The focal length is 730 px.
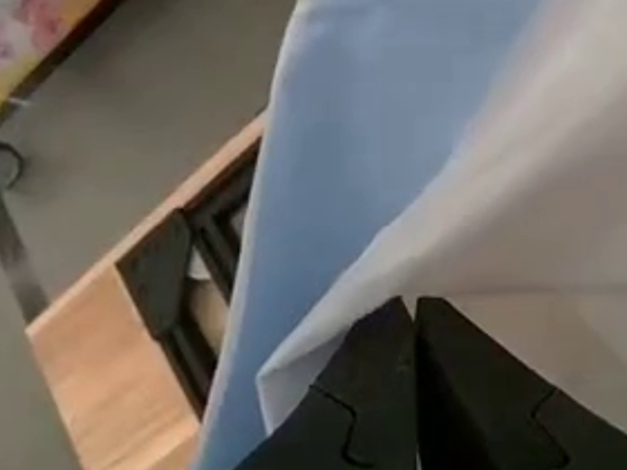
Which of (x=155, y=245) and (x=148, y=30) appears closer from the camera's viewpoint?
(x=155, y=245)

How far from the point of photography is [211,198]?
0.469m

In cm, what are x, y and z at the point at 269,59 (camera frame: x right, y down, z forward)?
(-7.8, -32.0, 131.3)

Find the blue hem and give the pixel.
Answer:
(301, 262)

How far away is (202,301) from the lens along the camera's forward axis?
459mm

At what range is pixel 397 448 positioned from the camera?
63 millimetres

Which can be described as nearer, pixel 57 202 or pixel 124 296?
pixel 124 296

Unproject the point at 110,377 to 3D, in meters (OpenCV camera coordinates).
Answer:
(-0.134, 0.094, 0.492)

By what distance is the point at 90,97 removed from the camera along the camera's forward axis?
150.5cm

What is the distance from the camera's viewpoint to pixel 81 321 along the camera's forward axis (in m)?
0.508

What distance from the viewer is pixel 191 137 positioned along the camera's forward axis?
4.530 ft

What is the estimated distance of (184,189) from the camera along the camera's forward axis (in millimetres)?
487

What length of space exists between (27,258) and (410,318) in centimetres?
158.1

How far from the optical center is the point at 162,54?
4.677 feet

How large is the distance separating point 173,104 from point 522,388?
138.9 cm

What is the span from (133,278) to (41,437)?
47.23 inches

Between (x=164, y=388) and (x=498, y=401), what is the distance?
42.2cm

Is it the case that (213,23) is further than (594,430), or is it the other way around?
(213,23)
